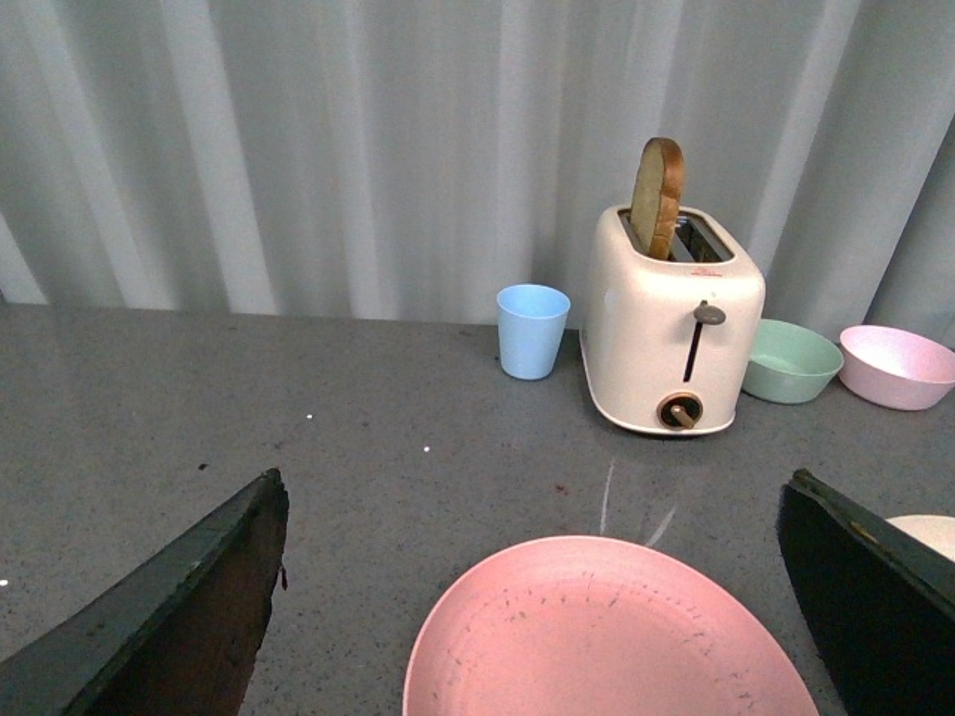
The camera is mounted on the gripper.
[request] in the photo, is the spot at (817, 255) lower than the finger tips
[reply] No.
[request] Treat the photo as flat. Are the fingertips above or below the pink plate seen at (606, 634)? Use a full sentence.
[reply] The fingertips appear above the pink plate seen at (606, 634) in the photo.
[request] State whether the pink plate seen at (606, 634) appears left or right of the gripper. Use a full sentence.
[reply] To line up with the pink plate seen at (606, 634), the gripper must shift right.
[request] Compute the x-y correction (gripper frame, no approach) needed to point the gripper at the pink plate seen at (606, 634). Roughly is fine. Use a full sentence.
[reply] Aligning the claw with the pink plate seen at (606, 634) in the end effector's frame takes 3 in to the right and 11 in down.
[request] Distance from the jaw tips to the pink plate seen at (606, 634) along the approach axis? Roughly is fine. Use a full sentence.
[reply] Only counting the approach direction, the pink plate seen at (606, 634) is forward of the fingertip plane by 7 in.
